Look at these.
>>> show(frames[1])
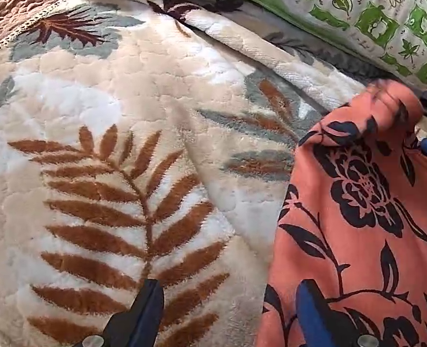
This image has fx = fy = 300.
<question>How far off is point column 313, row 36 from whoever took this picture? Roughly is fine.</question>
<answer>~313mm.</answer>
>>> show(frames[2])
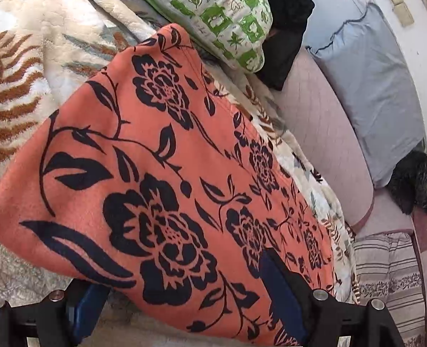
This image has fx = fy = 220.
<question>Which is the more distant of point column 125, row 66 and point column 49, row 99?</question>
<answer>Point column 125, row 66.</answer>
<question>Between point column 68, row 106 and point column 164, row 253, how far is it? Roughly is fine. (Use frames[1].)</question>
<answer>~134mm.</answer>
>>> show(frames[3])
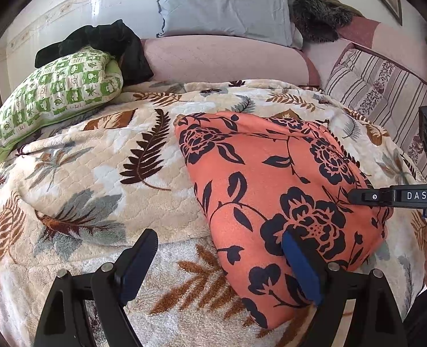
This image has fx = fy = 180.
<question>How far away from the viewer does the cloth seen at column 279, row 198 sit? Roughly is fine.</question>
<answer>~134mm.</answer>
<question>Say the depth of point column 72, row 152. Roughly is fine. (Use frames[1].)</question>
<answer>~175mm.</answer>
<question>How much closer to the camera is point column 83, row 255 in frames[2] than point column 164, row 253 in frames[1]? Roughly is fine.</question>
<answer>80mm.</answer>
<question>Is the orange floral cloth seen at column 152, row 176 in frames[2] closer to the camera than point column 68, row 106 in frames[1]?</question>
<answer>Yep.</answer>
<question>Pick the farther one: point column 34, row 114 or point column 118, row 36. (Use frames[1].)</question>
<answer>Point column 118, row 36.</answer>
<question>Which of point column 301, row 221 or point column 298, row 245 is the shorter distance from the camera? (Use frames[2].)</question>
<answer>Point column 298, row 245.</answer>
